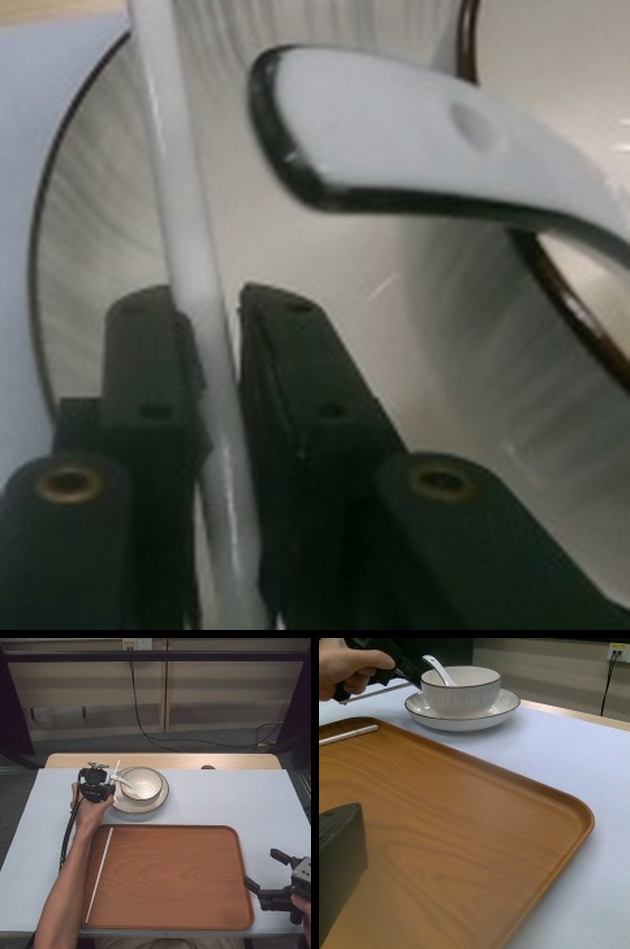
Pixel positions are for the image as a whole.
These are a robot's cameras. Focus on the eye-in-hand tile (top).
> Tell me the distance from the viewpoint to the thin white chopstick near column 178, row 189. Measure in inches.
Around 4.3 inches.
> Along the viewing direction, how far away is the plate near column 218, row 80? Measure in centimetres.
It's 17.0 centimetres away.
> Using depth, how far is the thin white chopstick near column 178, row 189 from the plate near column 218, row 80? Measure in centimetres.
Around 6.8 centimetres.
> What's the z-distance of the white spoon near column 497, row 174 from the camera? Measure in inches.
The depth is 3.0 inches.
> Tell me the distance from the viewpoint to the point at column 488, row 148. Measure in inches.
Around 3.1 inches.
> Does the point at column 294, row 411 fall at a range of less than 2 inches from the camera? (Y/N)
N
